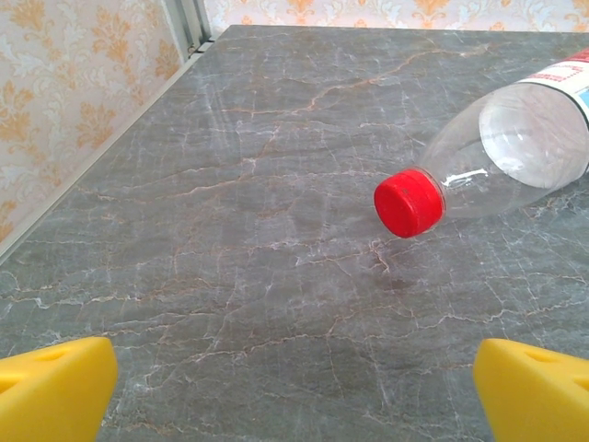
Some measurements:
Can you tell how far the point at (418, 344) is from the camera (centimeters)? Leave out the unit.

16.6

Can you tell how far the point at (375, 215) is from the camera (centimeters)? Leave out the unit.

21.9

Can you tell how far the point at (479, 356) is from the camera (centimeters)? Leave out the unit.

9.3

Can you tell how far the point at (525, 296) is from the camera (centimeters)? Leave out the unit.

17.6

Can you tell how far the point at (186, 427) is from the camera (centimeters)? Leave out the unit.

15.3

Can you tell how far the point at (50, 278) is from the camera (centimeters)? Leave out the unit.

21.3

